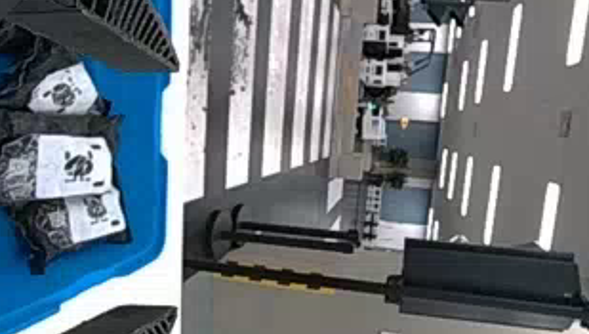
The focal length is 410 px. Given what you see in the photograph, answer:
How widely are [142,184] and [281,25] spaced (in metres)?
3.367

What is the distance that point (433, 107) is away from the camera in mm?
12245

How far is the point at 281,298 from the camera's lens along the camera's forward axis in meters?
2.580

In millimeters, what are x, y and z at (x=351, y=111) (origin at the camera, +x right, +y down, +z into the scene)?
(1055, -1005, 7539)

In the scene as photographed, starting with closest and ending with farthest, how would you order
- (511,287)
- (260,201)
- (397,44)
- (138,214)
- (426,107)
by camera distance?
(138,214) < (511,287) < (260,201) < (397,44) < (426,107)

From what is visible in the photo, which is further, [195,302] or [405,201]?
[405,201]

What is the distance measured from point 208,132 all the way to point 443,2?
17.284 ft

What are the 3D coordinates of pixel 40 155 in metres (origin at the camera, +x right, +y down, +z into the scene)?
(-0.209, -0.009, 0.359)

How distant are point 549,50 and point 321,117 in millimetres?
2919

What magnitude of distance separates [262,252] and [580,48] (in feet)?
11.500

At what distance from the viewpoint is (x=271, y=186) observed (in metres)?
3.820

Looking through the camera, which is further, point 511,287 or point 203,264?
point 203,264

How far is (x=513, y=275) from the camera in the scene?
1607mm

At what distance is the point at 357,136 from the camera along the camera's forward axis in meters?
9.483

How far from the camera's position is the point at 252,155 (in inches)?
126.95

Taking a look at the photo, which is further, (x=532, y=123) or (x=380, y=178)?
(x=380, y=178)

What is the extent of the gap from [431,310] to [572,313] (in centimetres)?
54.4

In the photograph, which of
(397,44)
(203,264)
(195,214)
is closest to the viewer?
(203,264)

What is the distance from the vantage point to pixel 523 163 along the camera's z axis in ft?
16.334

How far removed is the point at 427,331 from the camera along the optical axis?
236.4 centimetres

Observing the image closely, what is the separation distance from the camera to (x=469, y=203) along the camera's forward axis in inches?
295.70

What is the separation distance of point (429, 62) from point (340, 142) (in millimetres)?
6212

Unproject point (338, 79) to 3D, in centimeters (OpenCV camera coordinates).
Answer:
(73.3, -143.9, 683.4)
